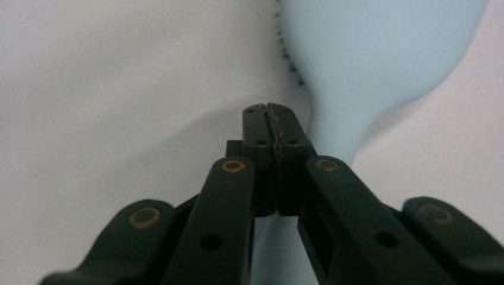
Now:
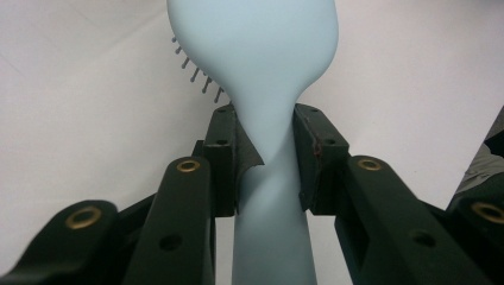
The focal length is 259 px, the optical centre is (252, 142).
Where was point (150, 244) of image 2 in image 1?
on the gripper
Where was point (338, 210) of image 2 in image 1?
on the gripper
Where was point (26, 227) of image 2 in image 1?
[214, 103]
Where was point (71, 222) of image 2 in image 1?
on the gripper
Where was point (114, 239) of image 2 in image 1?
on the gripper
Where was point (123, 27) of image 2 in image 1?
out of view
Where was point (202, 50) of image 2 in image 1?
moved
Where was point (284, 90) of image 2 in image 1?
moved
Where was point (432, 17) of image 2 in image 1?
out of view
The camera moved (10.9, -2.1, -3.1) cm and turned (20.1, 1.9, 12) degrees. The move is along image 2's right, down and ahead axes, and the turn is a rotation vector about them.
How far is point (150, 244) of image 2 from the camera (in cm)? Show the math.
Match in image 1: it moves with the camera, so can't triangulate
Depth by eye ≈ 4.9 cm
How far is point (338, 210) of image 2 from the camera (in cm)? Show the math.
Match in image 1: it moves with the camera, so can't triangulate
Depth by eye ≈ 8.1 cm
